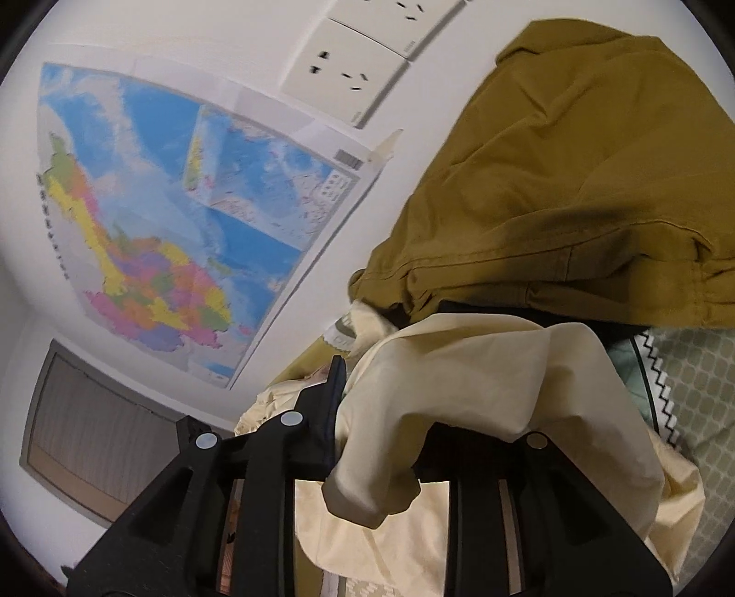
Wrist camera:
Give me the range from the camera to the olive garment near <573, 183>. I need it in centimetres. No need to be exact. 12 centimeters
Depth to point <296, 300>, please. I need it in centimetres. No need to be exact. 44 centimeters
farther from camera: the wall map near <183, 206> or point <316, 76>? The wall map near <183, 206>
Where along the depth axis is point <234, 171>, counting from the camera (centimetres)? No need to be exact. 26 centimeters
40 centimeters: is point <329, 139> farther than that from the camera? No
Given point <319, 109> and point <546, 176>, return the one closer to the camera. Point <546, 176>
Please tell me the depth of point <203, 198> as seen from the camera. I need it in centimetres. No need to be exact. 29 centimeters
